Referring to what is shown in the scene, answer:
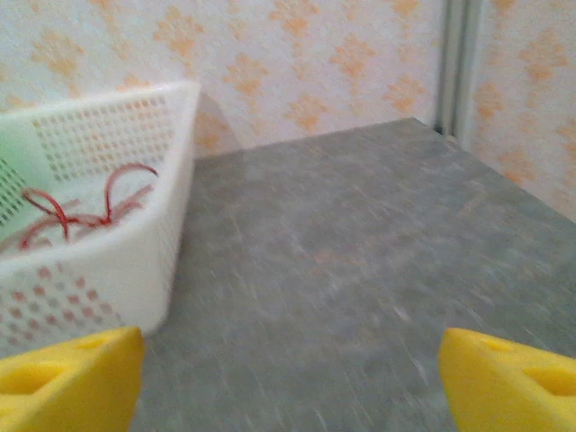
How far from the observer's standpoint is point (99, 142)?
0.447m

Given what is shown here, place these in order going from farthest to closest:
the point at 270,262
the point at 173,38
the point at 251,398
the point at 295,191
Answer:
the point at 173,38 → the point at 295,191 → the point at 270,262 → the point at 251,398

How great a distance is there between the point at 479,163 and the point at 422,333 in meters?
0.243

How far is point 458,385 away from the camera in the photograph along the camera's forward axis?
0.277 feet

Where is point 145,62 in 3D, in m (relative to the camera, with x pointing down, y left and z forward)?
(-0.186, 0.181, 0.431)

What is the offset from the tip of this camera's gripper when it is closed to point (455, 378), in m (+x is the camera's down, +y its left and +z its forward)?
(0.006, -0.040, -0.008)

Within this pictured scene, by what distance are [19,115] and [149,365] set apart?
38.0cm

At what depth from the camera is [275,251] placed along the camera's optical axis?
0.303 meters

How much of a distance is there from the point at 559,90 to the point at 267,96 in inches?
12.84

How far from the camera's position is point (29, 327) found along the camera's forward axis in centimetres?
20.2

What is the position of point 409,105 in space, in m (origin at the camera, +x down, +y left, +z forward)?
(-0.157, -0.173, 0.512)

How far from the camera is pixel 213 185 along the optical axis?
1.377 ft

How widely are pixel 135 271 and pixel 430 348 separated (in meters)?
0.177

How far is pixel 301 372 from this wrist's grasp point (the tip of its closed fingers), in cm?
12.7

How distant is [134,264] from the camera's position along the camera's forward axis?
0.629 ft

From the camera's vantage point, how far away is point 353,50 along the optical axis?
0.462 metres

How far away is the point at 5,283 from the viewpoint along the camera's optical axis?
0.515ft

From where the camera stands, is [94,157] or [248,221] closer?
[248,221]

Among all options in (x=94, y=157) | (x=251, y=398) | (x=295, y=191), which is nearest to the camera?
(x=251, y=398)

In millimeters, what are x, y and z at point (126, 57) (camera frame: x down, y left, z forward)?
(-190, 201, 425)

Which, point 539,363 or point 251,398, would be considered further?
point 251,398

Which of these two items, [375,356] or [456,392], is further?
[375,356]

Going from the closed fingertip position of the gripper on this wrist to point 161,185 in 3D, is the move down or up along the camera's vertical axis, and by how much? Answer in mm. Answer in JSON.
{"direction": "up", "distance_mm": 50}

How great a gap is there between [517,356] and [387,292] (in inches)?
6.99

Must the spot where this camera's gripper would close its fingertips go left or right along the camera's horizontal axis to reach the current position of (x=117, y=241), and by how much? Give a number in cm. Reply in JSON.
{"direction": "left", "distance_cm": 8.0}

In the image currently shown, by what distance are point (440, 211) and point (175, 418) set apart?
262 mm

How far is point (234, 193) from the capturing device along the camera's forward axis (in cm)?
40.0
